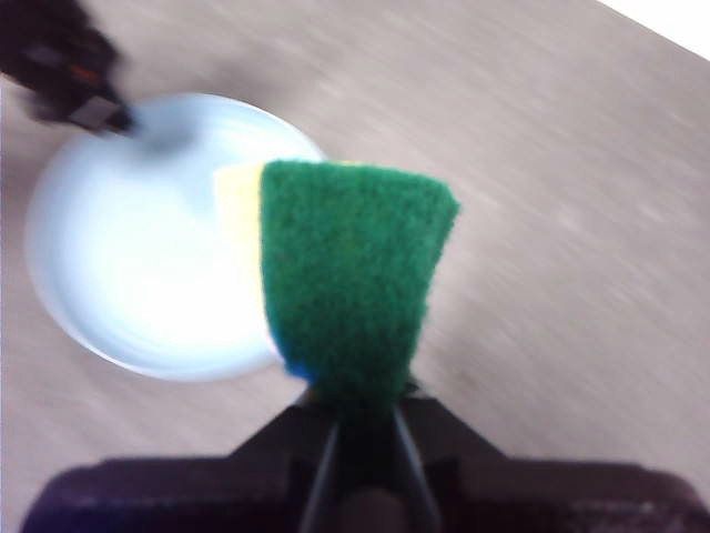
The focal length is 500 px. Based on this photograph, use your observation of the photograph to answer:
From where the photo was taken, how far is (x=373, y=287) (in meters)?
0.097

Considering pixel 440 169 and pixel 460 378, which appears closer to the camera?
pixel 460 378

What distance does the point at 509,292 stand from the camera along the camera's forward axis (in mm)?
402

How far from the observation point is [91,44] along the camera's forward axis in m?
0.300

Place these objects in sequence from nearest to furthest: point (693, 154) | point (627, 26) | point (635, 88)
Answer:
point (693, 154)
point (635, 88)
point (627, 26)

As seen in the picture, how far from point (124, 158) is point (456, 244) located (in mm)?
271

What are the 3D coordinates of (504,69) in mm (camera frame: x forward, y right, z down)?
(529, 148, -206)

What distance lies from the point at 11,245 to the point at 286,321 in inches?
13.37

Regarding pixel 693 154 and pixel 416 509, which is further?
pixel 693 154

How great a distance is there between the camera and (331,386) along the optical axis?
98 millimetres

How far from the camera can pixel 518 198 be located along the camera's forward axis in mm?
450

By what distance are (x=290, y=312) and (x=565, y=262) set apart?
0.377 m

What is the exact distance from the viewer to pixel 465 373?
36.4 cm

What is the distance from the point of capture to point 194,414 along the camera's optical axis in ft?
1.050

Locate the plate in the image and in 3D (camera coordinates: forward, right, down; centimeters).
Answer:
(133, 277), at (34.9, -16.0, 0.8)

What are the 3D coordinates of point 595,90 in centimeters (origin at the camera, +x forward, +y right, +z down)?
(54.0, 24.8, -18.7)

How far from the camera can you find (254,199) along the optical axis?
0.331 feet
